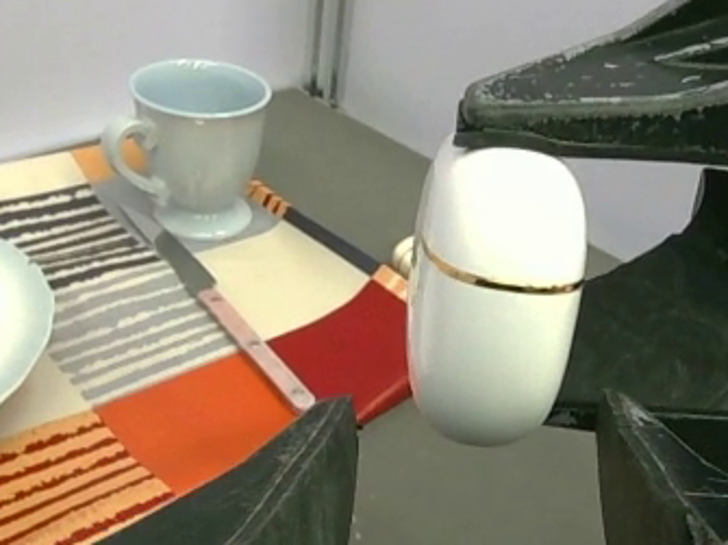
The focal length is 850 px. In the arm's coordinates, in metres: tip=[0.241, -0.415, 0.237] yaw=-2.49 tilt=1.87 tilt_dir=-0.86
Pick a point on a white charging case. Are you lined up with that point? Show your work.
White charging case: pixel (503, 213)
Spot straight below the gripper: (473, 416)
Gap right in the picture ≈ -0.004 m
Gap up in the picture ≈ -0.015 m (measured in the arm's xy plane; from this camera angle, the point appears above the landing spot)
Picture right, in the arm's axes = (cos(yaw), sin(yaw)) = (cos(-2.49), sin(-2.49)) = (-0.795, -0.606)
Picture up, in the arm's axes = (-sin(yaw), cos(yaw)) = (0.606, -0.795)
Move = gap right · picture right + gap up · picture up = -0.004 · (-0.795, -0.606) + (-0.015) · (0.606, -0.795) = (-0.006, 0.014) m
Target = tip + move = (0.241, -0.415) + (-0.006, 0.014) = (0.235, -0.401) m
Distance to move = √((-0.006)² + 0.014²) = 0.015 m
Lined up (within 0.02 m)? 0.015 < 0.02, so yes
